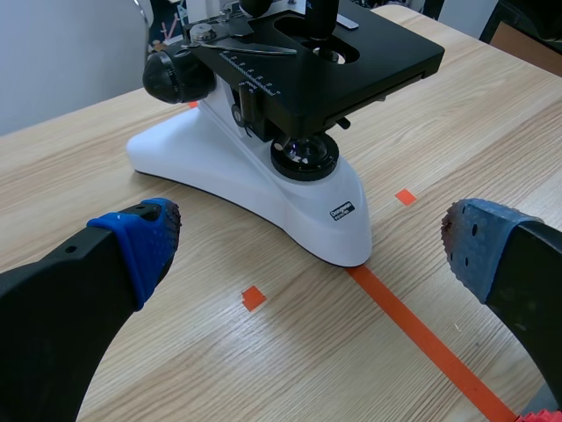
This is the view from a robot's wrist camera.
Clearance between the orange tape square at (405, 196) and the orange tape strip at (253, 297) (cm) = 19.6
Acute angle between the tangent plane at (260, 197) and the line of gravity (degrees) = 10
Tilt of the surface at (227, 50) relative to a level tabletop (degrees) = 12
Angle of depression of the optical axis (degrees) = 51
